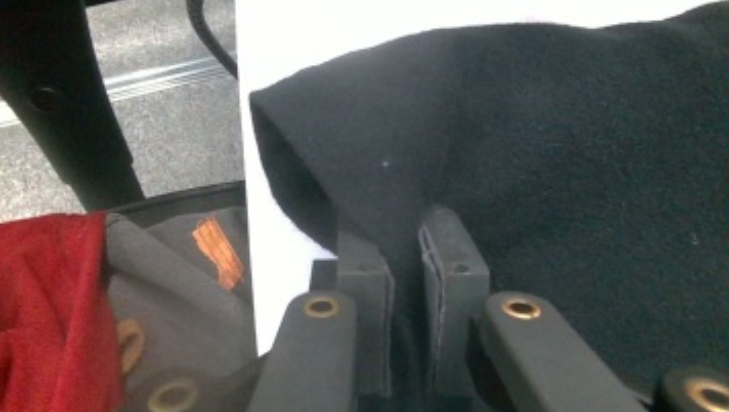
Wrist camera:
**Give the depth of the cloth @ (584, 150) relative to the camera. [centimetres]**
Estimated at 15.2 centimetres.

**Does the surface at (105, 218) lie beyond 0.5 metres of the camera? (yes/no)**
no

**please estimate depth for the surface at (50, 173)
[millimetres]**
That's 1053 millimetres.

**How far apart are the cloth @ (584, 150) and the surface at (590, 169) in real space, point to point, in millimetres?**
Somewhere around 7 millimetres.

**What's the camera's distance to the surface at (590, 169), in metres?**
0.151 metres from the camera.

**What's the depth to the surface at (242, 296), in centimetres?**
Depth: 24.4 centimetres.

